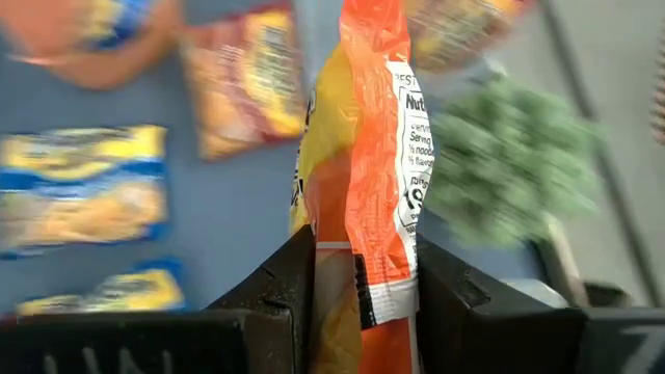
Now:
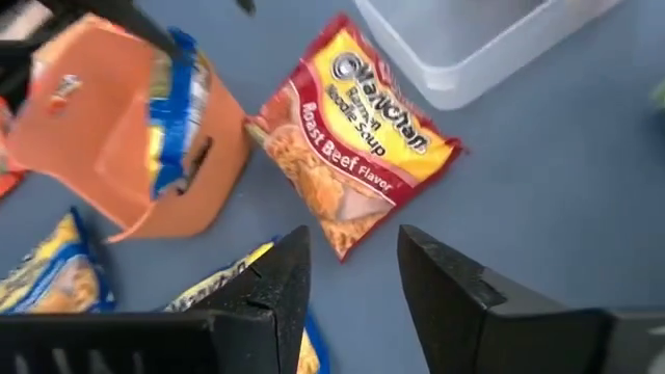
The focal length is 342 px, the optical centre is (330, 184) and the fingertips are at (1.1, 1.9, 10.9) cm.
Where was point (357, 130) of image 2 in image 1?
[259, 85]
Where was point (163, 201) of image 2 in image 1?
[97, 56]
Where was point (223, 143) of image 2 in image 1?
[155, 36]
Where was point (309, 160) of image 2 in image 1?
[216, 85]
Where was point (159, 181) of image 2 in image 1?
[103, 42]
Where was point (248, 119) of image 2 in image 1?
[177, 28]
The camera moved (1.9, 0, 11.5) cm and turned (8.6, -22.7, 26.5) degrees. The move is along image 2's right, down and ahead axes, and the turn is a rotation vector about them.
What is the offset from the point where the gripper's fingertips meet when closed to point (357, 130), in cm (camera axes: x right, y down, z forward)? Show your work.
Match in image 1: (259, 85)
Lens distortion: small
With the camera's turn undone = (259, 85) rotated by (-8.6, 22.7, -26.5) degrees = (368, 149)
Shift in y = 149 - 130 = 19 px
Pixels from centre = 149 - 184 = -35 px
Depth = (focal length · move down - pixels from centre · move ahead) / shift = (342 · 0 - (-35) · 11.5) / 19 = (0 - (-402.5)) / 19 = 402.5 / 19 = 21.2 cm
Right of the camera = (x - centre x) · depth / focal length = (357 - 330) · 21.2 / 342 = 1.7 cm
Down from the camera = (y - centre y) · depth / focal length = (130 - 184) · 21.2 / 342 = -3.3 cm
Offset = (right, down, depth) - fingertips = (1.7, -3.3, 21.2) - (1.1, 1.9, 10.9) = (0.6, -5.2, 10.3) cm
Between the fingers? no
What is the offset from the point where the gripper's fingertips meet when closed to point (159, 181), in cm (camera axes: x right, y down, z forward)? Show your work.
Match in image 1: (103, 42)
Lens distortion: small
With the camera's turn undone = (103, 42) rotated by (-8.6, 22.7, -26.5) degrees = (244, 181)
Shift in x = 244 - 159 = 85 px
Pixels from centre = 244 - 330 = -86 px
Depth = (focal length · move right - pixels from centre · move ahead) / shift = (342 · 1.9 - (-86) · 11.5) / 85 = (649.8 - (-989)) / 85 = 1638.8 / 85 = 19.3 cm
Right of the camera = (x - centre x) · depth / focal length = (159 - 330) · 19.3 / 342 = -9.7 cm
Down from the camera = (y - centre y) · depth / focal length = (181 - 184) · 19.3 / 342 = -0.2 cm
Offset = (right, down, depth) - fingertips = (-9.7, -0.2, 19.3) - (1.1, 1.9, 10.9) = (-10.8, -2.1, 8.4) cm
Between the fingers? no
